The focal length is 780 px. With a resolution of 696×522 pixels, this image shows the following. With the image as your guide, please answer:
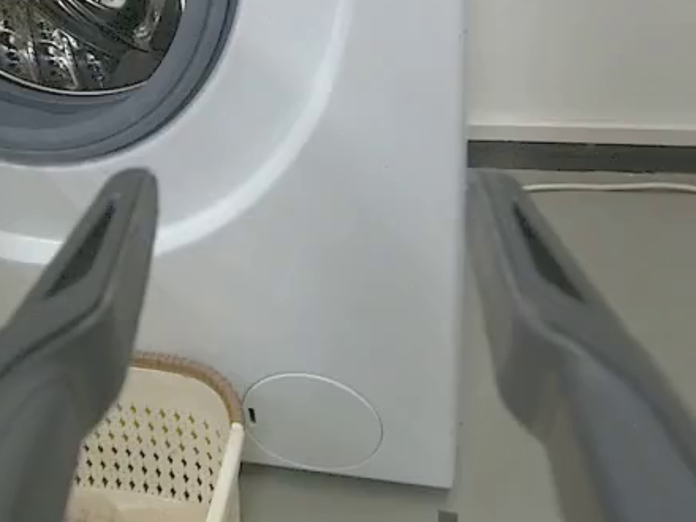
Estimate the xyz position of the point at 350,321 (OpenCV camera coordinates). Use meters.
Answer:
(0.000, 0.041, 0.555)

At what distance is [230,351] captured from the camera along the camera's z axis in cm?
59.4

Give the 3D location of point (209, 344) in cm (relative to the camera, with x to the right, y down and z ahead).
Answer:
(-10.5, 6.1, 59.4)

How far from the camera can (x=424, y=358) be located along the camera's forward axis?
566 millimetres

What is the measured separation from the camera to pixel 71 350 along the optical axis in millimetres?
84

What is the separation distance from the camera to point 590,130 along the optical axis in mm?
997

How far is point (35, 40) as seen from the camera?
0.742 meters

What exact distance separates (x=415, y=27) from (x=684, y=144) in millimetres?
688

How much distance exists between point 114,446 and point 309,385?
0.187 m

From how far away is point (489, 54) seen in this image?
95.0cm

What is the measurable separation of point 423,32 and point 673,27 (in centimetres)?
61.2

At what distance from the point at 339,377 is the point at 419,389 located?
2.33 inches

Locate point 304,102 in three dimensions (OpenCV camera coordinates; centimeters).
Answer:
(-2.7, -9.8, 46.9)

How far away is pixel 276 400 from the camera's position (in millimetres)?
620

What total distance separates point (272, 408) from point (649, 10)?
634mm

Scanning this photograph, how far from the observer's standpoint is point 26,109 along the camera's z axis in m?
0.564

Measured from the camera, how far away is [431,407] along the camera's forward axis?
59.7cm
